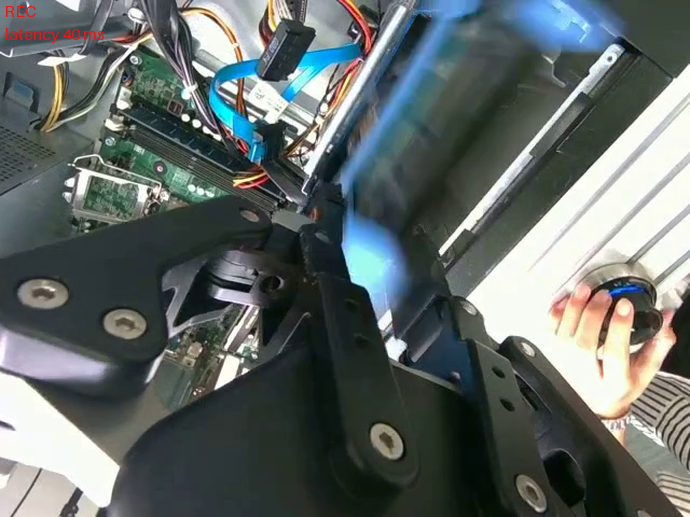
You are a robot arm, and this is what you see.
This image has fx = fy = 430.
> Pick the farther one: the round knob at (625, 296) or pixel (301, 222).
the round knob at (625, 296)
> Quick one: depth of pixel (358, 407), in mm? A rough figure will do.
about 66 millimetres
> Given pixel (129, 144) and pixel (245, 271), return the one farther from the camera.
pixel (129, 144)
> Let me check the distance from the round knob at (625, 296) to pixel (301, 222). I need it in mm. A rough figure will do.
about 384 millimetres
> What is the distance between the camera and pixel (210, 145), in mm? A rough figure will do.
about 333 millimetres
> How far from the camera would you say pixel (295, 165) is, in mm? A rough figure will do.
about 290 millimetres
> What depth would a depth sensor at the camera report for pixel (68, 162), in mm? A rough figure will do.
about 330 millimetres
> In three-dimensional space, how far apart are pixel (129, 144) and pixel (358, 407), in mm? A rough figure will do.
about 355 millimetres
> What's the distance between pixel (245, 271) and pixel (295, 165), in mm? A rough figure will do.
about 200 millimetres
